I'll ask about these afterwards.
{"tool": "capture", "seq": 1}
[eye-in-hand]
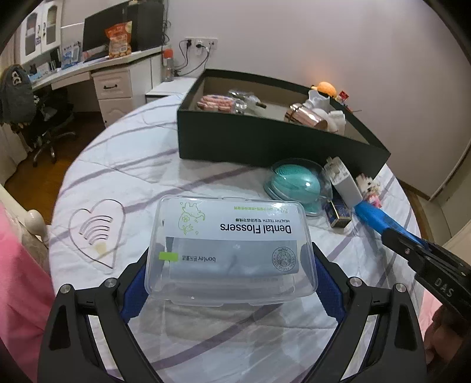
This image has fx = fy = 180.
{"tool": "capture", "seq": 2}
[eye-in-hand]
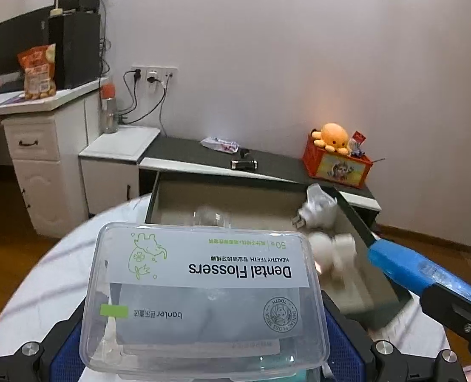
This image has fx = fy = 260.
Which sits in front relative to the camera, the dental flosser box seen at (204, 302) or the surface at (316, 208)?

the dental flosser box seen at (204, 302)

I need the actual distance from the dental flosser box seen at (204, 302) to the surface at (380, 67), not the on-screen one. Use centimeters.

154.3 cm

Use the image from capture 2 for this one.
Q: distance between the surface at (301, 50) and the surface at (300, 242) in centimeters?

132.0 cm

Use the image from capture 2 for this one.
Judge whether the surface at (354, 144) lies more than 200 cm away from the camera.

no

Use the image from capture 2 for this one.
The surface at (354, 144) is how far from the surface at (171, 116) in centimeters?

100.2 cm

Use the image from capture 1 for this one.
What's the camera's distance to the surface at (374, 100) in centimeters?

102.6 cm

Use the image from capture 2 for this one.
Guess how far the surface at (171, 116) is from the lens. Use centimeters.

134.7 cm

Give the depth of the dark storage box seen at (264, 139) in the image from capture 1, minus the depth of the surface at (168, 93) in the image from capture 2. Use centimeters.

-111.0 cm

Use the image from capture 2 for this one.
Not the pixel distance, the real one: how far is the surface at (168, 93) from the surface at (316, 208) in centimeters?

115.4 cm

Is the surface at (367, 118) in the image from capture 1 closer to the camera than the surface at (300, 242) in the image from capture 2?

no

